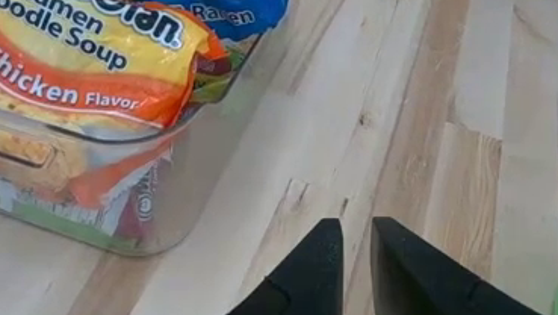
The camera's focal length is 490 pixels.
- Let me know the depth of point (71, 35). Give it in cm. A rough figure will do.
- roughly 22 cm
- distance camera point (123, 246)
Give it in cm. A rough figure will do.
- roughly 26 cm
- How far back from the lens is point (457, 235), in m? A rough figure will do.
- roughly 0.30 m
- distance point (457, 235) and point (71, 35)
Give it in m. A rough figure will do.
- roughly 0.24 m
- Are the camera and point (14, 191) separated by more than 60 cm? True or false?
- false
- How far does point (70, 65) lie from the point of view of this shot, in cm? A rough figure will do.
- roughly 23 cm
